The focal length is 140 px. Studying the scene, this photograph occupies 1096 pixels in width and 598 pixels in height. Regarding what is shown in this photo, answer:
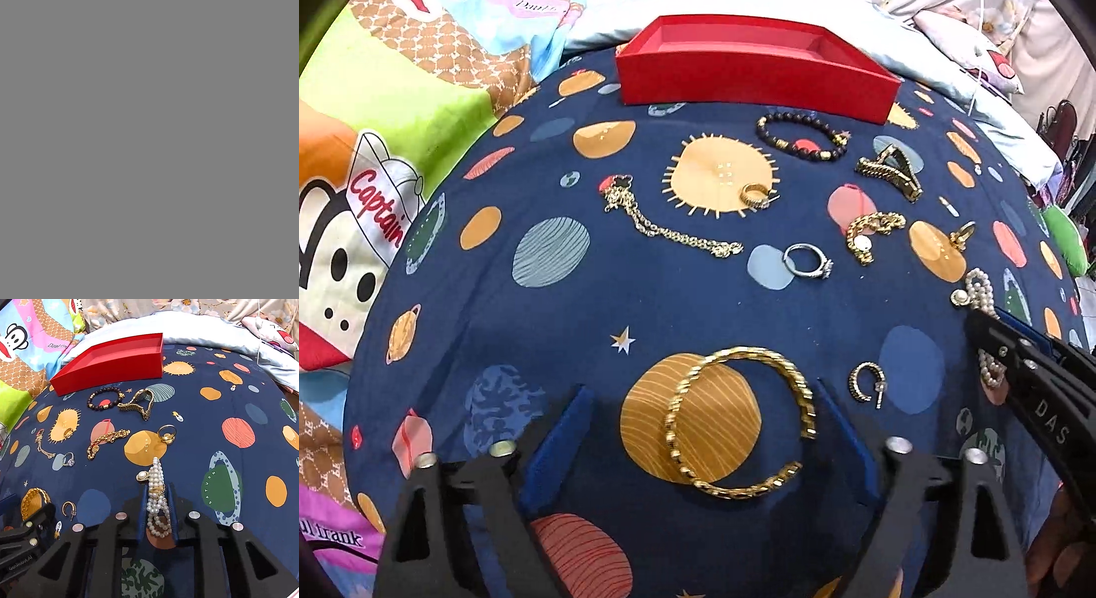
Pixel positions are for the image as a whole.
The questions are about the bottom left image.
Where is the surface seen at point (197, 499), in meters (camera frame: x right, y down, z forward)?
(0.042, 0.045, 0.115)

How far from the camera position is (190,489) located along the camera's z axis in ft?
0.40

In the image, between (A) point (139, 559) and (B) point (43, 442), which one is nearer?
(A) point (139, 559)

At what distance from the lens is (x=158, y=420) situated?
174mm

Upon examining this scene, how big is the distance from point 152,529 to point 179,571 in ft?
0.15

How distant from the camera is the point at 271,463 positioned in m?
0.12

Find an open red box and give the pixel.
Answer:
(111, 365)

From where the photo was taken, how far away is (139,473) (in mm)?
135

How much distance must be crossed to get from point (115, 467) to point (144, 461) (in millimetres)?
32

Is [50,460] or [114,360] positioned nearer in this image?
[50,460]

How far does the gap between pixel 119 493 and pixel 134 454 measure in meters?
0.04

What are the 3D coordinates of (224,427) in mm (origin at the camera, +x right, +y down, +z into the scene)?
(91, -26, 154)

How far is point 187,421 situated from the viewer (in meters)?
0.17

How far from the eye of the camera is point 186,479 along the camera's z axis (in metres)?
0.13

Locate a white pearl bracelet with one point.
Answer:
(157, 499)

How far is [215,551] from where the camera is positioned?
0.04 m

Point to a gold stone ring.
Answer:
(167, 434)

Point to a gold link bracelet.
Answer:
(100, 439)

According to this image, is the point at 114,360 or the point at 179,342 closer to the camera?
the point at 114,360

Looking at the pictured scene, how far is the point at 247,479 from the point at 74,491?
0.597 ft

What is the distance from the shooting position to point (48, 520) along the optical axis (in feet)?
0.35
